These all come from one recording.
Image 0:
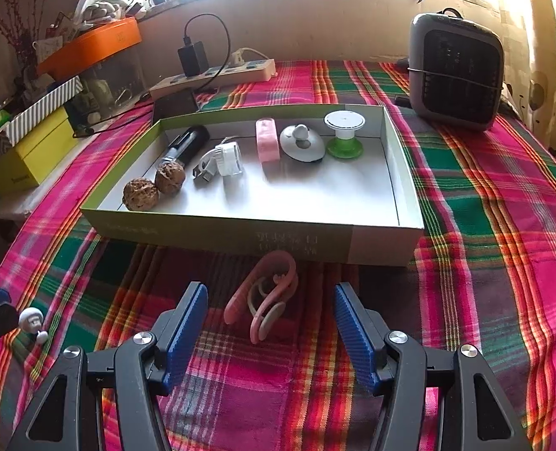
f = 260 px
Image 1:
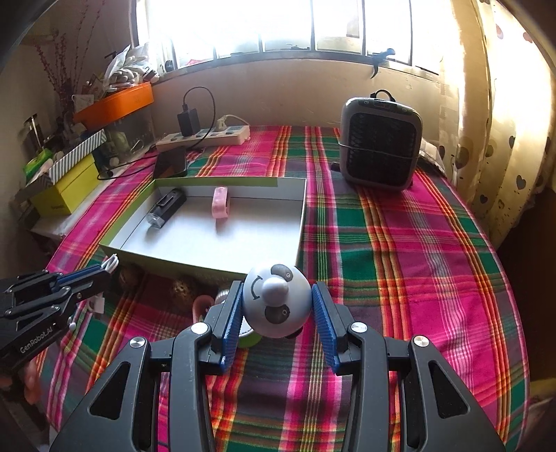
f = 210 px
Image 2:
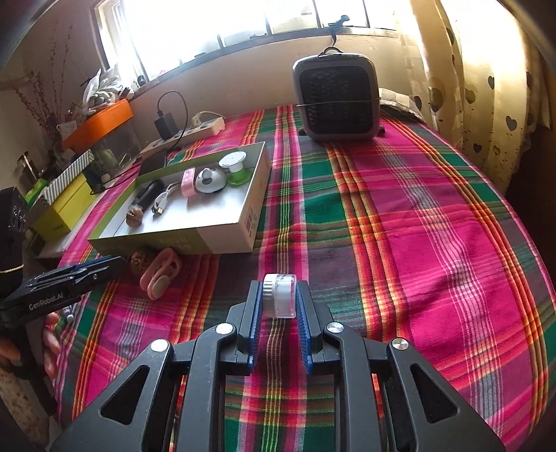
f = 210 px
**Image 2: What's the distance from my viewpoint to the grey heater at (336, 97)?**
9.3 inches

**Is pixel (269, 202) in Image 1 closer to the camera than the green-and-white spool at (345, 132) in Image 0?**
no

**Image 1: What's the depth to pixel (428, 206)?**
10.7 inches

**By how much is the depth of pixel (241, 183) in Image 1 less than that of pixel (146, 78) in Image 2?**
7.6 inches

